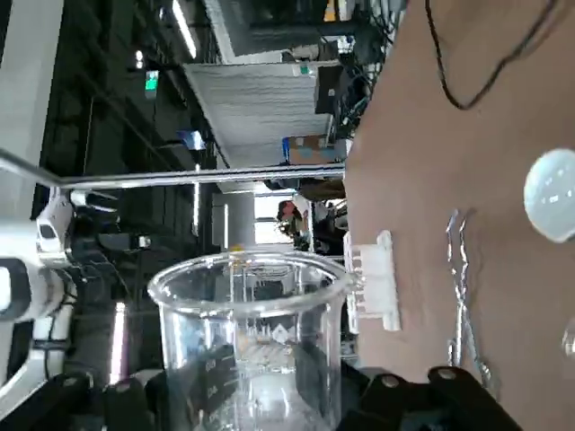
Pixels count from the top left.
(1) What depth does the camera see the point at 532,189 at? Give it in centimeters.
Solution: 28.7 centimeters
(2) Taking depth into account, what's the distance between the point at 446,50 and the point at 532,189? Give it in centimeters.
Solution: 28.2 centimeters
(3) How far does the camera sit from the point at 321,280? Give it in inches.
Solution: 5.1 inches
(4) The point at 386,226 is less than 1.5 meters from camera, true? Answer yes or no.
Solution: yes
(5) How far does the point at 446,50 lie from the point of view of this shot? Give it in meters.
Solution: 0.478 meters
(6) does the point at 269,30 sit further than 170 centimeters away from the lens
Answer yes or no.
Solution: no
